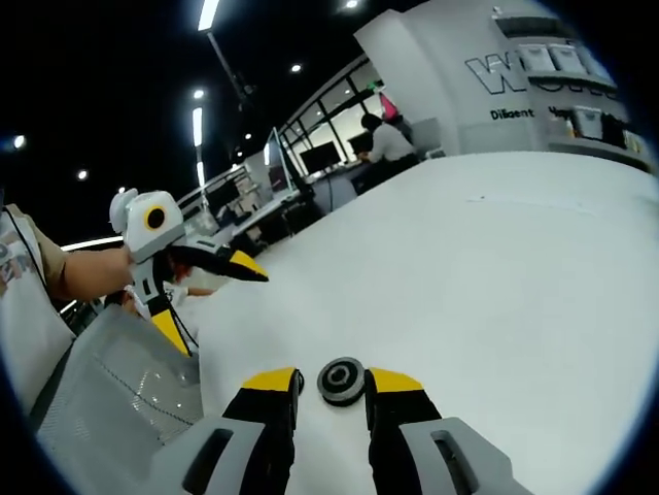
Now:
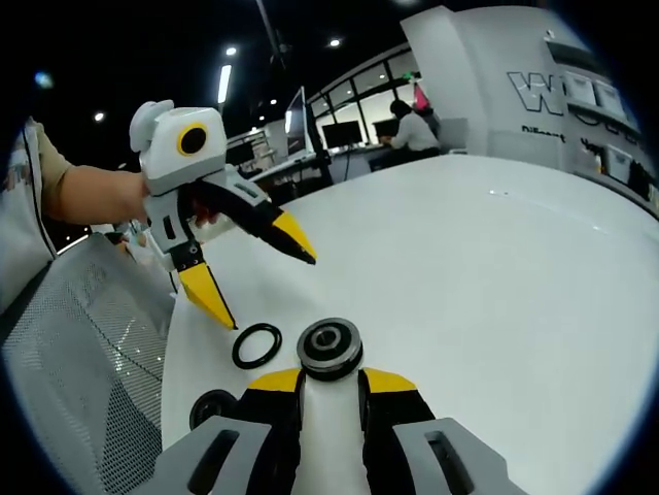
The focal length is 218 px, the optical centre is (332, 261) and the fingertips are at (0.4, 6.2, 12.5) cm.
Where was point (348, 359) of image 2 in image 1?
[357, 389]
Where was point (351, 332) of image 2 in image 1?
[357, 367]
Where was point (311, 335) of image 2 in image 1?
[327, 374]
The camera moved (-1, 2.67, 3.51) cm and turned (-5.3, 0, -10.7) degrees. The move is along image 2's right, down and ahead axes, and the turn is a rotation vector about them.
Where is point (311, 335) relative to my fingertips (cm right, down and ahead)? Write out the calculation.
Same point in image 1: (327, 374)
Lens distortion: too large to triangulate
Depth ≈ 13.9 cm
Right of the camera ≈ -1.4 cm
Down from the camera ≈ 4.9 cm
From the fingertips = (right, down, depth) − fingertips = (-1.4, 4.9, 13.9) − (0.4, 6.2, 12.5) = (-1.8, -1.3, 1.4) cm
Between the fingers? maybe
